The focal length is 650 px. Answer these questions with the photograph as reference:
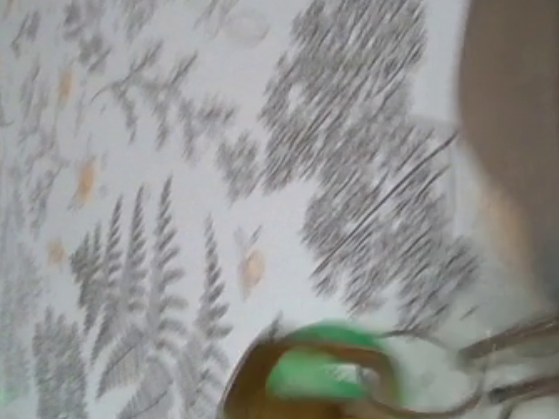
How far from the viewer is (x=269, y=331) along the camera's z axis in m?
0.165

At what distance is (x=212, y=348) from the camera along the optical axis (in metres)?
0.184

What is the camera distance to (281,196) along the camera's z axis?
0.544 feet

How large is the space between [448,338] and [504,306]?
0.013m

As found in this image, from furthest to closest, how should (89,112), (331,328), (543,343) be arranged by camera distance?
1. (89,112)
2. (331,328)
3. (543,343)

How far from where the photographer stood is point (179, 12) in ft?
0.713

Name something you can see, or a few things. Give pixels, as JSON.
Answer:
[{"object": "key", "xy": [314, 371]}]

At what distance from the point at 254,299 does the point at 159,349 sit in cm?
5.4

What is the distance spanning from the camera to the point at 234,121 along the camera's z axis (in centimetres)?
18.6

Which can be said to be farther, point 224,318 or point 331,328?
point 224,318

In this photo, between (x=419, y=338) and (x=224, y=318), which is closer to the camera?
(x=419, y=338)

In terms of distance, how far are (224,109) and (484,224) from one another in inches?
3.71

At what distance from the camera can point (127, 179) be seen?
0.783 feet

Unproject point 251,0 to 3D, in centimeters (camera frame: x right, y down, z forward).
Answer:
(-0.8, -5.9, 18.5)

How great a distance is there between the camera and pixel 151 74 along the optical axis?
231 mm

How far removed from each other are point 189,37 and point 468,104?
114 mm

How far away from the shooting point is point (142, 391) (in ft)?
0.705

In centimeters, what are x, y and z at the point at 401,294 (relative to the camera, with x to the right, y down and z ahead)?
(2.4, 1.7, 13.2)
